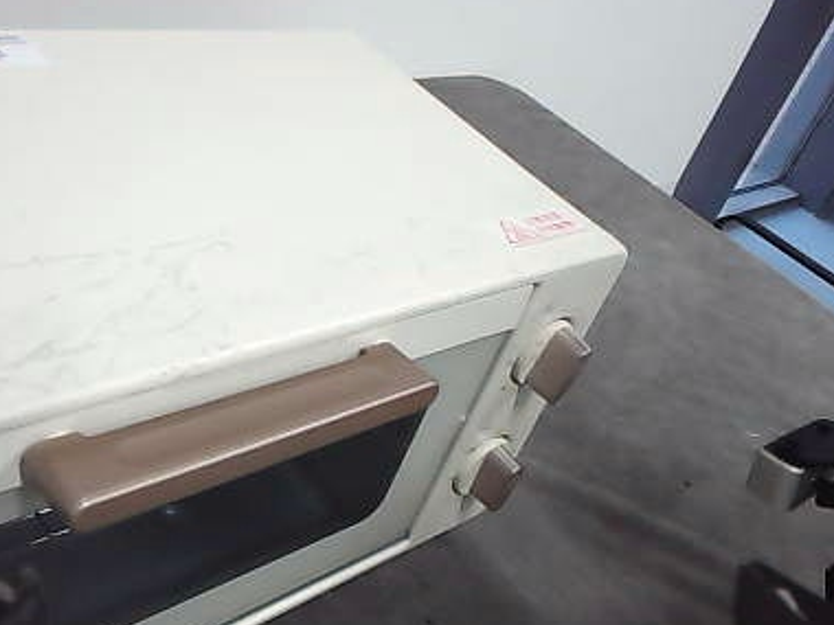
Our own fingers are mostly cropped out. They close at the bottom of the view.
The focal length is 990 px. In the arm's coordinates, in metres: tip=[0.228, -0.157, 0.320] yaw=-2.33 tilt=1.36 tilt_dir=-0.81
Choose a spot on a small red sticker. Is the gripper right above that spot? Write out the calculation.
Small red sticker: at (541, 229)
Where the gripper would land: below the picture
Error right in the picture ≈ 0.084 m
Error up in the picture ≈ 0.300 m
Picture right, in the arm's axes = (cos(yaw), sin(yaw)) = (cos(-2.33), sin(-2.33)) = (-0.688, -0.725)
Picture up, in the arm's axes = (-sin(yaw), cos(yaw)) = (0.725, -0.688)
Move = error right · picture right + error up · picture up = 0.084 · (-0.688, -0.725) + 0.300 · (0.725, -0.688) = (0.160, -0.267) m
Target = tip + move = (0.228, -0.157) + (0.160, -0.267) = (0.388, -0.424) m
Length of the move = √(0.160² + (-0.267)²) = 0.311 m
Lined up (within 0.02 m)? 0.311 ≥ 0.02, so no
